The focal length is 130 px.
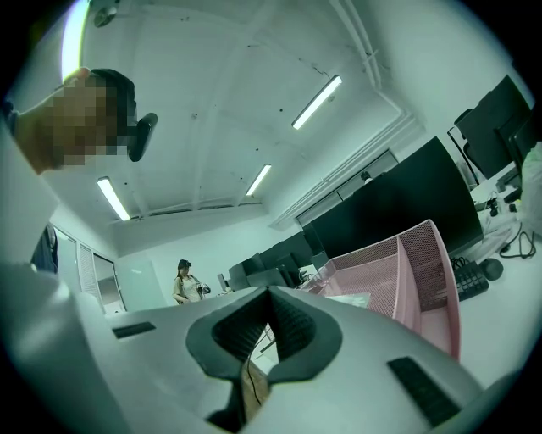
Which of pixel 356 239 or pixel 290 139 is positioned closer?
pixel 356 239

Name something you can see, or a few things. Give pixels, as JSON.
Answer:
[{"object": "person", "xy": [183, 285]}]

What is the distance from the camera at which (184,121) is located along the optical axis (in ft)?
4.76

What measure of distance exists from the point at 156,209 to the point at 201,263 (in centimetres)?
175.2

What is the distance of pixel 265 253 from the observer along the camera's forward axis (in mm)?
1328

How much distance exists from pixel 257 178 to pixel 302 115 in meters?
1.59

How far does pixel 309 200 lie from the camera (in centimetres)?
350.2

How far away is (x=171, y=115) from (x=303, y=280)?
2664 millimetres

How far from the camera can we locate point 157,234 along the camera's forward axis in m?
2.62

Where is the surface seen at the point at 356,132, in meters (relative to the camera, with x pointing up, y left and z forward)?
(1.835, -1.827, 2.142)

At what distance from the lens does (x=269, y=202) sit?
14.730 feet

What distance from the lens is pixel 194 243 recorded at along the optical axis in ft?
9.89

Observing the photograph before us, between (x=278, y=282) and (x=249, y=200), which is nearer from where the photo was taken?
(x=278, y=282)

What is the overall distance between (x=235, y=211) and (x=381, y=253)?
415.4cm

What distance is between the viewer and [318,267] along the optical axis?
69.1 centimetres

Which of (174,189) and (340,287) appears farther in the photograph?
(174,189)

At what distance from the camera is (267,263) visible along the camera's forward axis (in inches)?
52.14

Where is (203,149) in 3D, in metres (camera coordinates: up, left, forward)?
(1.248, 1.234, 2.005)
